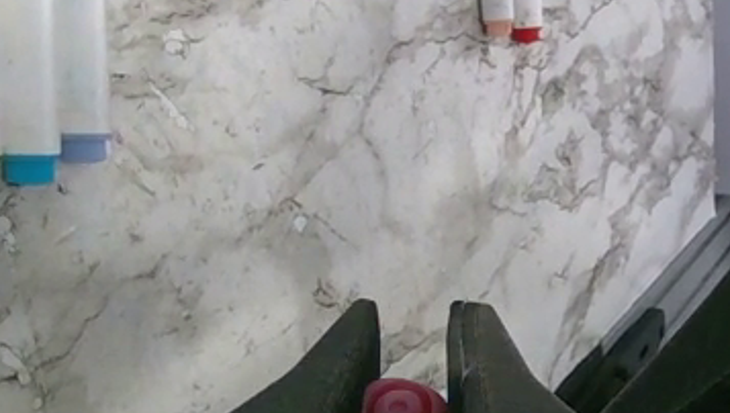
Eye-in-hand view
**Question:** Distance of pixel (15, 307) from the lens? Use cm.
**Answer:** About 21.3 cm.

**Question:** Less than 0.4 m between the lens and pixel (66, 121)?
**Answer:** Yes.

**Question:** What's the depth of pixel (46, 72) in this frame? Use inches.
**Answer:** About 7.9 in.

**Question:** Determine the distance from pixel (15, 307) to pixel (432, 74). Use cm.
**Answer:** About 18.6 cm.

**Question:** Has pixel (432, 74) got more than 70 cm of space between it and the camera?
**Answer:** No.

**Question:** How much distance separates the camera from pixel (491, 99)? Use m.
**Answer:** About 0.385 m.

